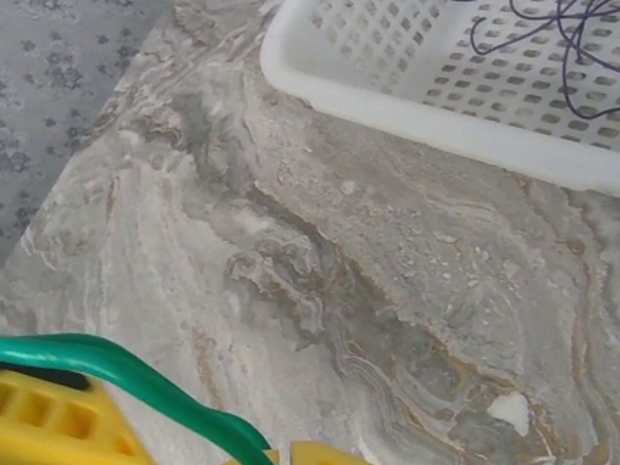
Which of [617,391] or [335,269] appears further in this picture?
[335,269]

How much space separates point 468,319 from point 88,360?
10.71 inches

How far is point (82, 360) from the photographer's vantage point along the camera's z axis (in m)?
0.06

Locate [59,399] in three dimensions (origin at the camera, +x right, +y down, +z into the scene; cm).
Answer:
(-7.4, 4.9, 15.8)

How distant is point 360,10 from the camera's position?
349 mm

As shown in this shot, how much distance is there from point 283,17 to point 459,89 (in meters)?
0.12

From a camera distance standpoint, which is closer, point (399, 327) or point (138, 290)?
point (399, 327)

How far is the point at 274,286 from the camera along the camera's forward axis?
388 millimetres

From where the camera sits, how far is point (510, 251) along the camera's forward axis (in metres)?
0.31

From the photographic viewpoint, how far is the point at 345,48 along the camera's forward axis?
34.8cm

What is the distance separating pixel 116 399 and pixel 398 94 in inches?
12.15

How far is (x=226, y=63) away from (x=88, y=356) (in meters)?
0.49

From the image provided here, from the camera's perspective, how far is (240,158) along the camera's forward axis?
0.46 meters

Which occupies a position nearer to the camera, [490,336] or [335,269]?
[490,336]

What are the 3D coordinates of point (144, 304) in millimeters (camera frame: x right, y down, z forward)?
(-136, 60, 451)

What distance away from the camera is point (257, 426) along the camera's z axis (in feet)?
1.14

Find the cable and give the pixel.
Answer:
[132,379]

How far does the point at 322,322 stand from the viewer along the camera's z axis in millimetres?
356
